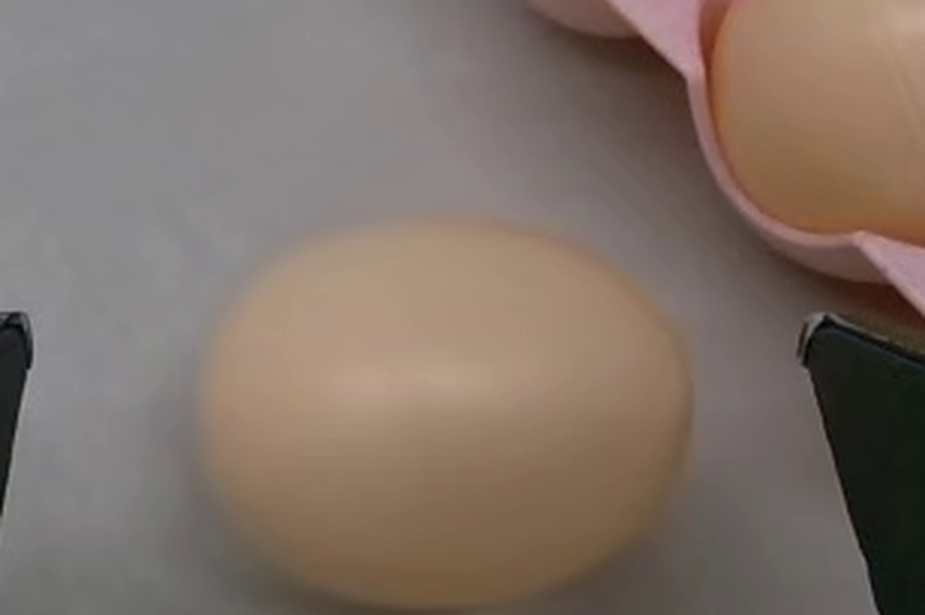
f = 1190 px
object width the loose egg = 45 mm.
